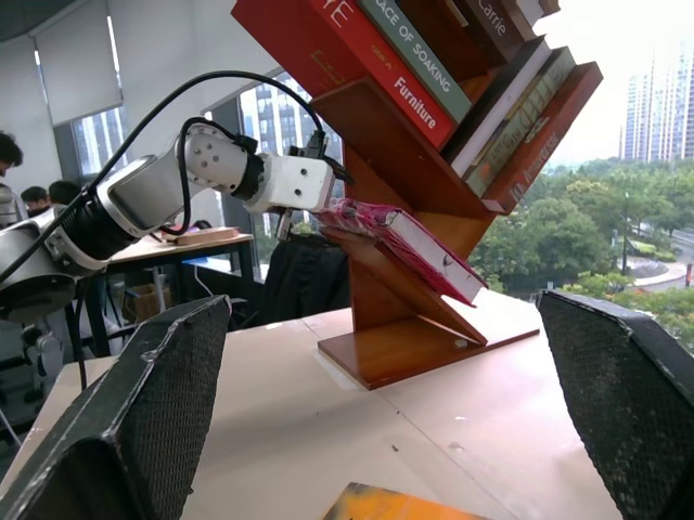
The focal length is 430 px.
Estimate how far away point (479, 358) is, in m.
0.516
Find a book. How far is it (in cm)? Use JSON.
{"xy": [401, 233], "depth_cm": 38.5}
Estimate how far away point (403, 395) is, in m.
0.450
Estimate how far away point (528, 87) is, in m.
0.417
